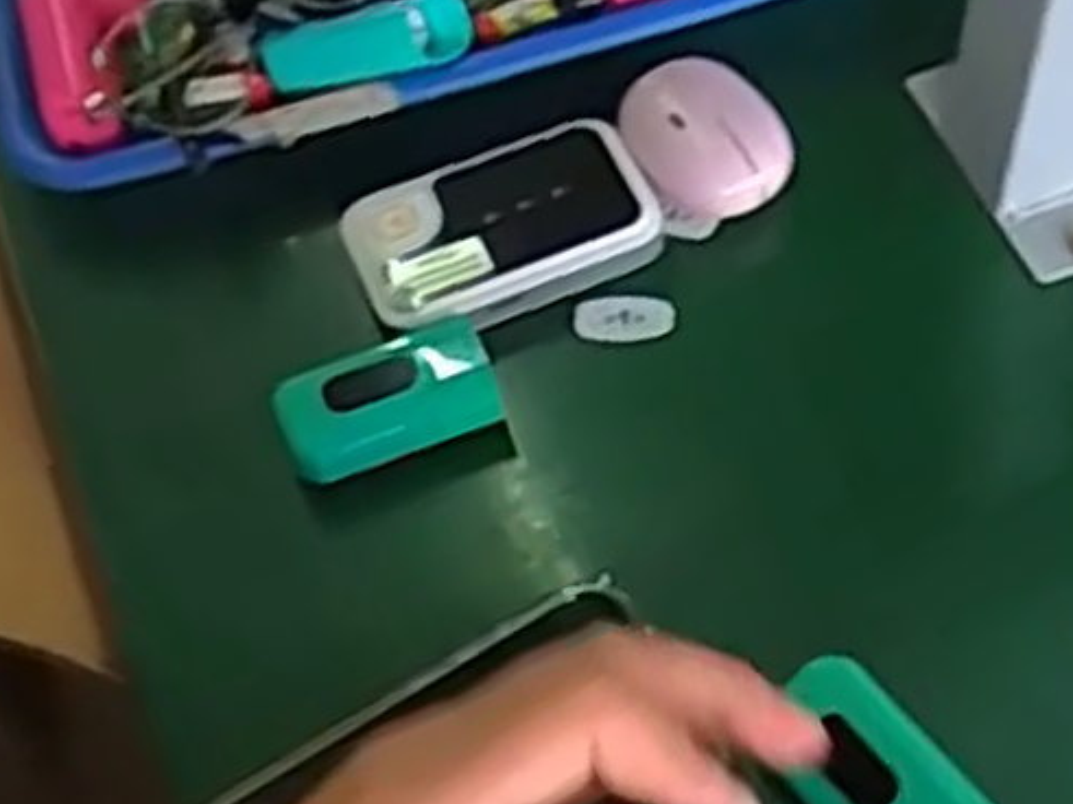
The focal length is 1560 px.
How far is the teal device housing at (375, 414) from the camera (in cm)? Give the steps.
Edges: (283, 440), (493, 368)
Actual size ≈ 6.9 cm
Size in pixels = √((493 - 283)² + (440 - 368)²) = 222 px
Depth = focal length × actual size / size in pixels = 1560 × 6.9 / 222 = 48.5 cm
